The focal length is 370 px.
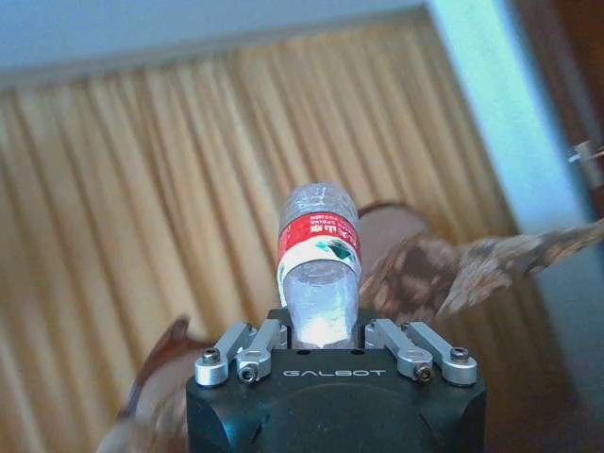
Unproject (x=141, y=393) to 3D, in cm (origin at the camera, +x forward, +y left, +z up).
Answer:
(119.9, 52.8, -52.6)

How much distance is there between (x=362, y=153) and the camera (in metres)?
2.086

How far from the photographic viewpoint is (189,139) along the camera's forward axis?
1.826 metres

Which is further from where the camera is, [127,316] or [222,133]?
[222,133]

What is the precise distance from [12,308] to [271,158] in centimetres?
129.4

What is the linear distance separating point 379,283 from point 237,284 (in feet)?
2.376

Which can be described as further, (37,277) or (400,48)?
(400,48)

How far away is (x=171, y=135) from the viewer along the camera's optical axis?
1.807 meters

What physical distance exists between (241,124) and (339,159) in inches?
21.90

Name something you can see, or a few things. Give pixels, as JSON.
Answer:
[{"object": "clear crushed plastic bottle", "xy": [320, 261]}]

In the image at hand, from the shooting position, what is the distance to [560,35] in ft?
4.805

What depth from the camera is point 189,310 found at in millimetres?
1676

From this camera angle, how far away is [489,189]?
7.371 feet

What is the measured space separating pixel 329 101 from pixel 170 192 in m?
1.000

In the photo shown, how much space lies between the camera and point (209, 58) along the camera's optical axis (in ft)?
6.232

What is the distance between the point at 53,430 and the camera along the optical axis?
1.468 meters

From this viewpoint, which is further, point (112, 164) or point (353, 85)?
point (353, 85)

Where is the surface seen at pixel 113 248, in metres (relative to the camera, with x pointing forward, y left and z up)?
(1.647, 0.845, -0.078)
